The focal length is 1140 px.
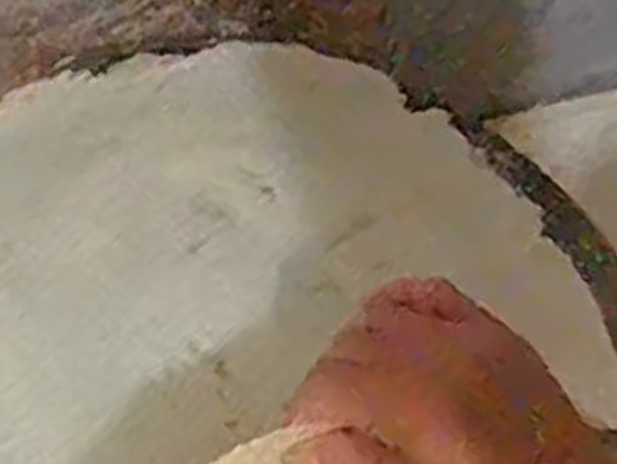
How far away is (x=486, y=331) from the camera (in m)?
0.466

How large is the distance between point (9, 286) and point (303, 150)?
0.202 m

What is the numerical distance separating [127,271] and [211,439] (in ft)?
0.402

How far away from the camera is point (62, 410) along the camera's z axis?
614mm

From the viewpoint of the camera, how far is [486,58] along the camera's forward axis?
3.444 ft

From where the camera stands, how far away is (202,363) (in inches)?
25.01

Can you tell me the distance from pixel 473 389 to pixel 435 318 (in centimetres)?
3.6

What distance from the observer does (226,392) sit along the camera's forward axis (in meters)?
0.622

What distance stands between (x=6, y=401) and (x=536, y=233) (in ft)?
1.089

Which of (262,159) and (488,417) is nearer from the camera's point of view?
(488,417)

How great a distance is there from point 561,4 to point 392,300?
63.2 cm

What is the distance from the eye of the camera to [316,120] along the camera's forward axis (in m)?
0.732

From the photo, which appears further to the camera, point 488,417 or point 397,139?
point 397,139

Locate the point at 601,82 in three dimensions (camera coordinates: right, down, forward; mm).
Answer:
(277, -142, 1104)

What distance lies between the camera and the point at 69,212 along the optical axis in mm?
686

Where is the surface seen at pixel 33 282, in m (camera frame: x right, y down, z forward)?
(-0.162, 0.030, 0.658)

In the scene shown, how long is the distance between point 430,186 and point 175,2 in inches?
11.27

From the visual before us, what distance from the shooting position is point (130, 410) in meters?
0.618

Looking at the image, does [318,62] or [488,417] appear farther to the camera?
[318,62]

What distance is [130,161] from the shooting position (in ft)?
2.321

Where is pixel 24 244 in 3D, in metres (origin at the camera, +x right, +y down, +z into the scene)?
(-0.170, 0.008, 0.670)
